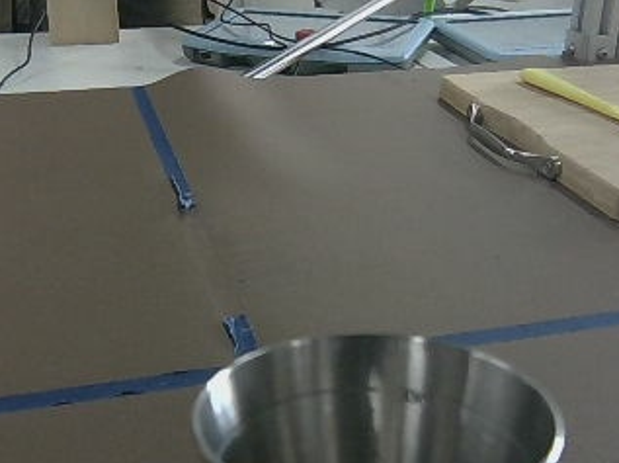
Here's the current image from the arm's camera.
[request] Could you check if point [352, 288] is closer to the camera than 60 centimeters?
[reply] Yep.
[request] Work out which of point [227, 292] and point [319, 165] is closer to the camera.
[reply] Point [227, 292].
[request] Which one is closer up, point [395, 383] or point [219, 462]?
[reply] Point [219, 462].
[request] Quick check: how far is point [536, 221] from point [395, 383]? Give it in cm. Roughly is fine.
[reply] Approximately 30 centimeters.
